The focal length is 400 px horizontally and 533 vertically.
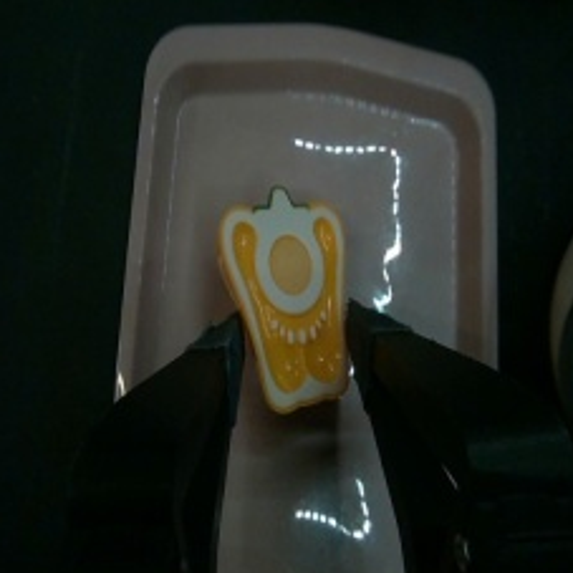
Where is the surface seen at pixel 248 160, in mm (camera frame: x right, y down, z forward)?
(-17, -42, 176)

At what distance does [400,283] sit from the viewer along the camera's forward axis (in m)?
0.174

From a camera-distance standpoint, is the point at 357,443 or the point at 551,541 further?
the point at 357,443

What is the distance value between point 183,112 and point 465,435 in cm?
15.3

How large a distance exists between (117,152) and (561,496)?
0.176m

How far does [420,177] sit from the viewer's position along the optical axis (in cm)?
18.1

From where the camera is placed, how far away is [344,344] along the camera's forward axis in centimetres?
14.2

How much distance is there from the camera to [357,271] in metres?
0.173

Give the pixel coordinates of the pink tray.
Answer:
(420, 109)

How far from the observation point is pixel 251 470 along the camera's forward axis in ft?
0.531

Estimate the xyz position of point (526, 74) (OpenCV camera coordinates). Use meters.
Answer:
(0.116, -0.077, 0.193)

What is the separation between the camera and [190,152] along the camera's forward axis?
17.4cm

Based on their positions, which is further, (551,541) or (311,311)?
(311,311)

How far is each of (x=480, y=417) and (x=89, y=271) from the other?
0.500 feet

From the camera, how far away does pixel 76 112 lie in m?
0.174

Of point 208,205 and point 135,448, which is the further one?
point 208,205

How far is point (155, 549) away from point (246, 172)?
12.9cm

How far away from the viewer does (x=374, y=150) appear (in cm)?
18.1
